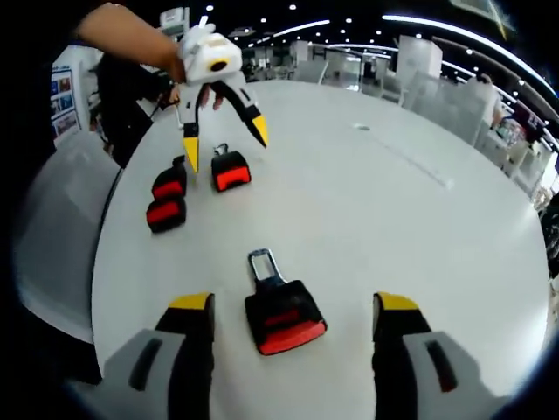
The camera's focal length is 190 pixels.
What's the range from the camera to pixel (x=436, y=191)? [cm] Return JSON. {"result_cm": 24.4}
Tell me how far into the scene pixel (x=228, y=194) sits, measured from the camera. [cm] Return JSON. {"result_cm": 24.2}
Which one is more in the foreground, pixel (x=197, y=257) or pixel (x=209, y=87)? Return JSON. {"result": "pixel (x=197, y=257)"}
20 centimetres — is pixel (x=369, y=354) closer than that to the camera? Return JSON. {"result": true}
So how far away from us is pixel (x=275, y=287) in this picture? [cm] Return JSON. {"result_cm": 13.0}
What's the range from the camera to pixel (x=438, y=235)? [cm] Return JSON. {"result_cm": 18.2}
